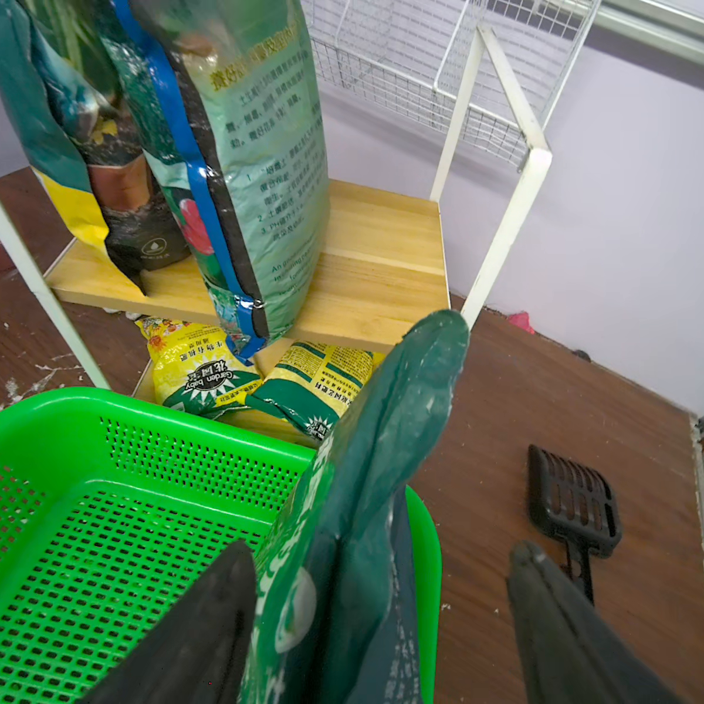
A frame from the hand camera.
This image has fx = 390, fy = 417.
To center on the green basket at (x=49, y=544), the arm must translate left.
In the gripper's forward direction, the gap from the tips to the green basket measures 167 millimetres.
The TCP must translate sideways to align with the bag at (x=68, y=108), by 147 millimetres to the left.
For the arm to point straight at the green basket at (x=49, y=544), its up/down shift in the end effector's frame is 210 millimetres down.
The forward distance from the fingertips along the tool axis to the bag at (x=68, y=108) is 146 millimetres.
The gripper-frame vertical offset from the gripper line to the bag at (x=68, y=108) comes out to 97 millimetres up.
